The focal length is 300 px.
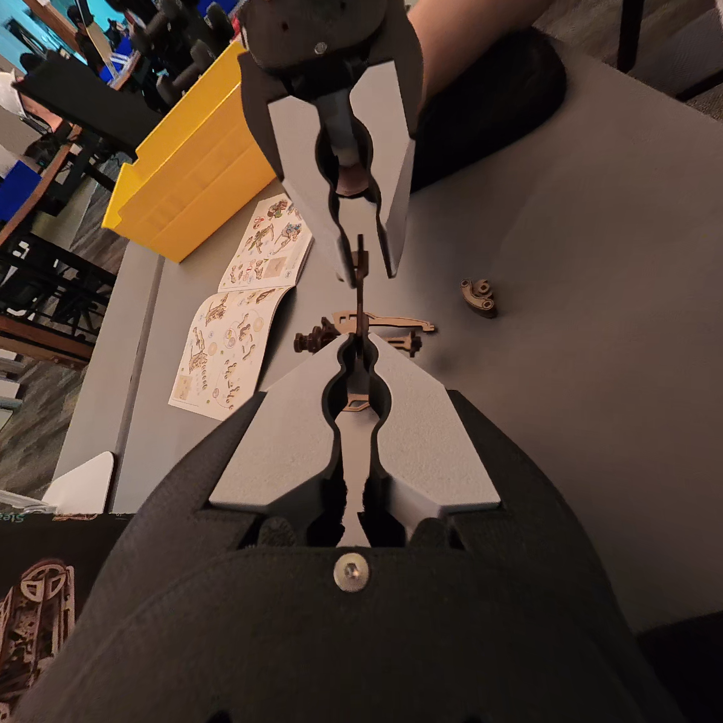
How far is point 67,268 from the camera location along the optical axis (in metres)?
2.267

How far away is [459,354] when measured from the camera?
20.1 cm

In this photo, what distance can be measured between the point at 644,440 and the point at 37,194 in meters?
2.580

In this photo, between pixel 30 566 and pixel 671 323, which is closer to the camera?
pixel 671 323

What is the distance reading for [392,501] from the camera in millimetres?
71

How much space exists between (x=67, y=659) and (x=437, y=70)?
36.8 centimetres

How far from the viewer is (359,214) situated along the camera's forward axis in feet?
1.020

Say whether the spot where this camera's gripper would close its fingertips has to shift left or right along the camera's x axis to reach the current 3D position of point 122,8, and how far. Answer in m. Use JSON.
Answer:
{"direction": "left", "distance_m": 0.579}

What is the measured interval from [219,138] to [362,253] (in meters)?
0.353

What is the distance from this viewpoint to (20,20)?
14.756 feet

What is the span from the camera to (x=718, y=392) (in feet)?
0.439

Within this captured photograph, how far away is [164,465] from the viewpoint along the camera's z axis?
0.311 metres

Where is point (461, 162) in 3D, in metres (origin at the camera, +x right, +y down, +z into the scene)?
(0.086, -0.170, 0.259)

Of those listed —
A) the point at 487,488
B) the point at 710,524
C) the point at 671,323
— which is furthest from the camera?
the point at 671,323

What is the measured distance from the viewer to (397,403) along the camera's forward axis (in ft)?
0.298

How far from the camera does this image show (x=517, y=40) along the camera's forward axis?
0.252 m

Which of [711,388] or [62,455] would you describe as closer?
[711,388]

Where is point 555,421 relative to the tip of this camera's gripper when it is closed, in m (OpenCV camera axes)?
(0.103, 0.046, 0.007)

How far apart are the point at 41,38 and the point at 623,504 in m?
8.337

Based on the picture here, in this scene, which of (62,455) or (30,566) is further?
(62,455)

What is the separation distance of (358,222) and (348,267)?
0.580 feet

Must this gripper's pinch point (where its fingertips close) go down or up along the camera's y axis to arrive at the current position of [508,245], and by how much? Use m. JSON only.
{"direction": "up", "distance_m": 0.067}

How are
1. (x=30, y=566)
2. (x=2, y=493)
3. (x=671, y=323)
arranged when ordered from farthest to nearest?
(x=2, y=493)
(x=30, y=566)
(x=671, y=323)

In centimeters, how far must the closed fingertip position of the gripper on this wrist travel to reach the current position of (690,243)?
18.1

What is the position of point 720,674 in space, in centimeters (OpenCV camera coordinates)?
(11.7, 10.2, 9.9)

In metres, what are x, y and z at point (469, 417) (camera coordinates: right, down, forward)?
(0.030, 0.016, 0.086)

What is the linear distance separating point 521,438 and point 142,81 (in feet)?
15.778
